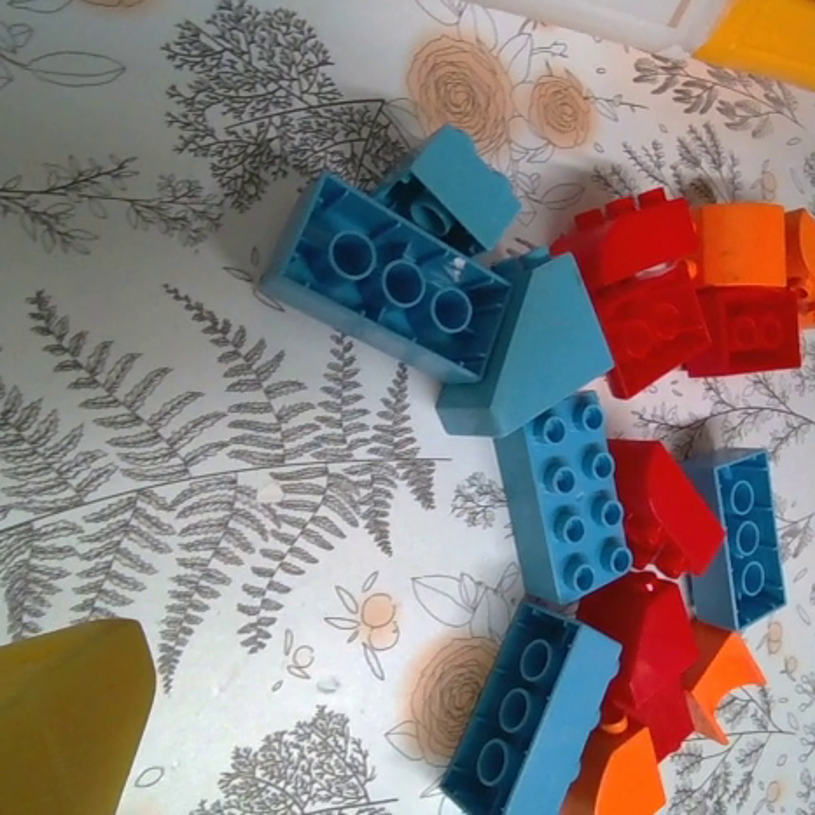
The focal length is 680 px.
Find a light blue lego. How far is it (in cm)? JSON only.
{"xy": [516, 758], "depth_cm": 20.1}
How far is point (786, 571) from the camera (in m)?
0.306
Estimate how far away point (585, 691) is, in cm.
20.4
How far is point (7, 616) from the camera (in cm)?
15.5
